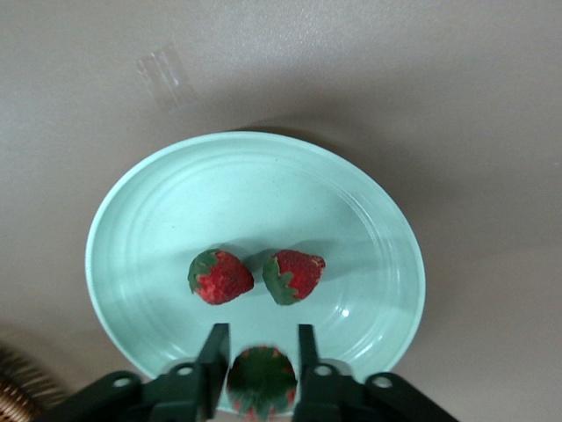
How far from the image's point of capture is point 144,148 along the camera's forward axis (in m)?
0.194

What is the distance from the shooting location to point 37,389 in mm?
278

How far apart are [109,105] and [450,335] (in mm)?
261

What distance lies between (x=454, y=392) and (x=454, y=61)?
0.234 meters

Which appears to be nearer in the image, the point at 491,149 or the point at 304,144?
the point at 304,144

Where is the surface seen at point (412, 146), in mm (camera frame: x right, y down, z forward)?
(70, -37, 185)

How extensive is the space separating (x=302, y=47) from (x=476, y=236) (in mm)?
148

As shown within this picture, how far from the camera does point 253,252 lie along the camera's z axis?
0.686 ft

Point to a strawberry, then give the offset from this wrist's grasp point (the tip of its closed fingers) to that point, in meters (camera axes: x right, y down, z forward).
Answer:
(260,383), offset (0.001, 0.006, -0.028)

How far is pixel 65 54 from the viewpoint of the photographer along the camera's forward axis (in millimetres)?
176

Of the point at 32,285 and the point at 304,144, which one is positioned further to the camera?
the point at 32,285

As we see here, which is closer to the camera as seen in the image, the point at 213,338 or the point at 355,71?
the point at 213,338

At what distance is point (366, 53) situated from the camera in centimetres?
16.8

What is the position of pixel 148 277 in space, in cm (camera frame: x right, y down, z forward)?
(-8.6, 4.0, 21.6)

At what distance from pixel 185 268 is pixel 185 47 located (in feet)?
0.416

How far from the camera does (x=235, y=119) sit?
0.184m

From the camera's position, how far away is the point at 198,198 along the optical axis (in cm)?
19.5

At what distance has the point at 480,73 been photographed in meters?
0.168
